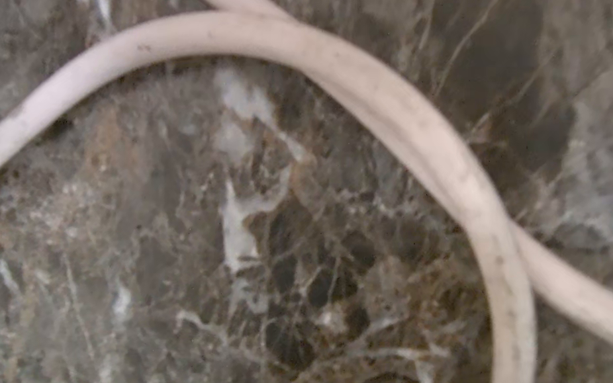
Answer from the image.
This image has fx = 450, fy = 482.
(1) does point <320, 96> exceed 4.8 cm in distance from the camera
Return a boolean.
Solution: true
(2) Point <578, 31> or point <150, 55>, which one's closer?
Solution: point <578, 31>
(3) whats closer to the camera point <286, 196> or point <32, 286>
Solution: point <286, 196>
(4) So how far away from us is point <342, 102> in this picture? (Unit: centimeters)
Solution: 9.1 cm
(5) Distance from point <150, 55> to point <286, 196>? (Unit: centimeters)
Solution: 4.1 cm
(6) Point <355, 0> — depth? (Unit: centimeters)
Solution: 8.9 cm
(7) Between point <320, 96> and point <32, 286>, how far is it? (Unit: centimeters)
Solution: 10.1 cm
